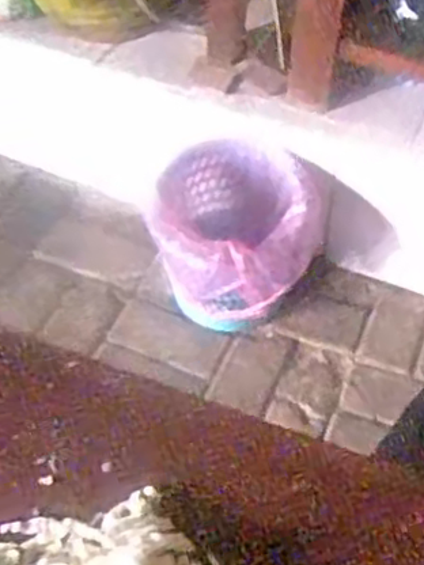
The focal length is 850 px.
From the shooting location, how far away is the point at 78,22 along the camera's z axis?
56.29 inches

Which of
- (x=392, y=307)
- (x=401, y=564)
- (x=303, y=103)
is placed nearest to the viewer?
(x=401, y=564)

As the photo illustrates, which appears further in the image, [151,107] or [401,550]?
[151,107]

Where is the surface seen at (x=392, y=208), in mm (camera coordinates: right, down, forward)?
(316, -130, 1473)

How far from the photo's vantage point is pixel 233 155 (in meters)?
1.427

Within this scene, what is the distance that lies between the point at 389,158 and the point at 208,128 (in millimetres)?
312

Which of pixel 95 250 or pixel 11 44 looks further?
pixel 95 250

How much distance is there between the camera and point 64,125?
1.602 m

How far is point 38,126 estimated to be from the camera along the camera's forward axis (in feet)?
5.359

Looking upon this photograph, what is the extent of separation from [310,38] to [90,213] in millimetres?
665

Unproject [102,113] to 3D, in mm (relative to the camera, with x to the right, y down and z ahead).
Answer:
(-192, -301, 1544)

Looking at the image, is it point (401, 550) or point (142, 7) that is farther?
point (142, 7)

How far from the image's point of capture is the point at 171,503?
391 mm

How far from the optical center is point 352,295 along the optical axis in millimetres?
1530

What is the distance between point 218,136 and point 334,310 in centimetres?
36.9

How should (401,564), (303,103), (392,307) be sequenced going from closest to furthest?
(401,564), (303,103), (392,307)

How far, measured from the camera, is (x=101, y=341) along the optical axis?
153.3 cm

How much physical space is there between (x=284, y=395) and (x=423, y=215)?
1.315 ft

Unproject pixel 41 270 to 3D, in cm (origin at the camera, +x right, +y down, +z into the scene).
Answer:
(-30.1, -2.1, 156.3)

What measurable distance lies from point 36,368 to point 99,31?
3.622 ft

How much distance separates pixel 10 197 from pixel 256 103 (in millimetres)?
607

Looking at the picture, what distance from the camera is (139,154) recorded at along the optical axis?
1.640 metres

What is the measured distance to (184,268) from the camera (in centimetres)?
135.3
